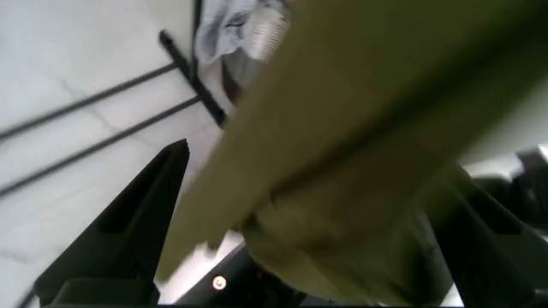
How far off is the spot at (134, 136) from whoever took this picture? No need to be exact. It's 84 centimetres away.
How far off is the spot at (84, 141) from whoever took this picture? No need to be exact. It's 80 centimetres away.
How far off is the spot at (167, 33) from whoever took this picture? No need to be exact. It's 94 centimetres away.
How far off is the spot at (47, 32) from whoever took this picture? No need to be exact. It's 86 centimetres away.
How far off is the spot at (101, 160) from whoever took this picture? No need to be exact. It's 79 centimetres away.
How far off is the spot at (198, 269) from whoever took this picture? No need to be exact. It's 56 centimetres away.
